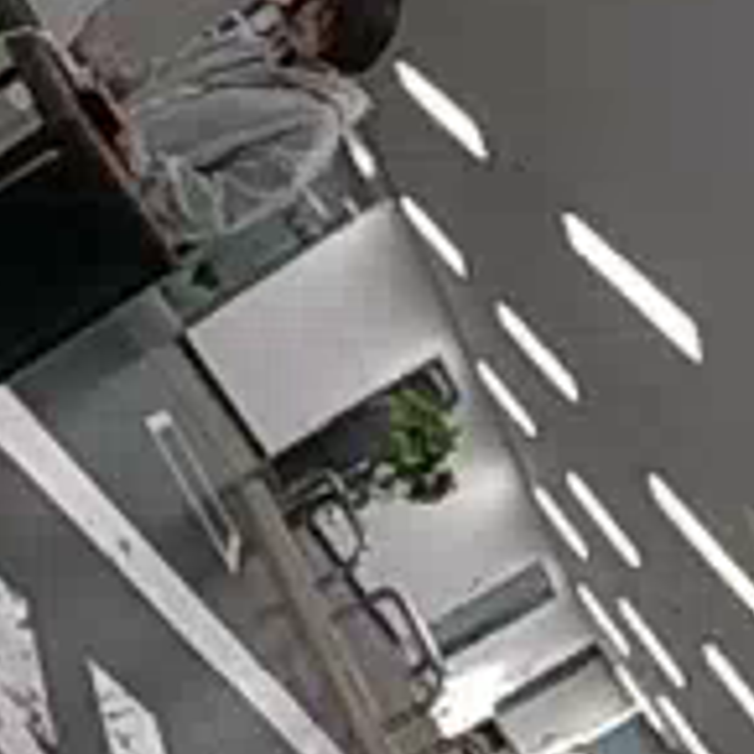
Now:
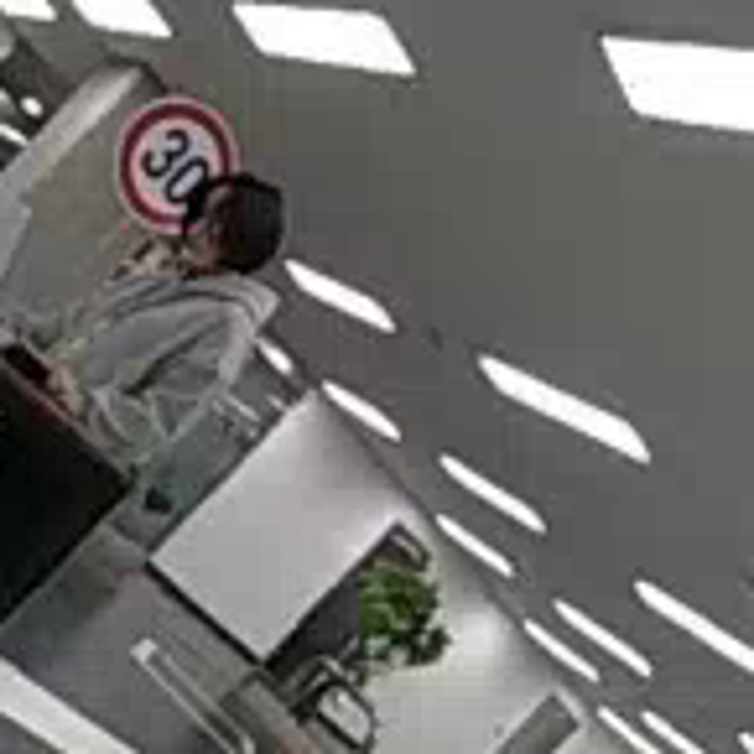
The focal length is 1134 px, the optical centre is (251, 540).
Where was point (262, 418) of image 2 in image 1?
[330, 217]
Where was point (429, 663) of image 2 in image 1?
[429, 501]
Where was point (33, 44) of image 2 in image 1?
out of view
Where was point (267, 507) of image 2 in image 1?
[313, 309]
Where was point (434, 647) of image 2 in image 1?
[438, 488]
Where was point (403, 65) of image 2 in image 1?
out of view
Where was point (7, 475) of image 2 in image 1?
[60, 218]
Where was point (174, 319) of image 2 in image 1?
[261, 108]
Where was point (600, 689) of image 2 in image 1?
[586, 567]
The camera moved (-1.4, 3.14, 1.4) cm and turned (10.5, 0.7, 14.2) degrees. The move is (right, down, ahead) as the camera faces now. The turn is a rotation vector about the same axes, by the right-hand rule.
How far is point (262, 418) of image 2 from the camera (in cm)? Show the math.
Same point in image 1: (330, 217)
Lens distortion: small
With the camera's turn undone = (330, 217) rotated by (-10.5, -0.7, -14.2) degrees = (260, 424)
Shift in y = 424 - 418 = 6 px, too small to triangulate
Depth: about 845.9 cm
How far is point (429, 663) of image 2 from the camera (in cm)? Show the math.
Same point in image 1: (429, 501)
Lens distortion: small
With the camera's turn undone = (429, 501) rotated by (-10.5, -0.7, -14.2) degrees = (427, 667)
Shift in y = 667 - 663 = 4 px, too small to triangulate
Depth: about 856.9 cm
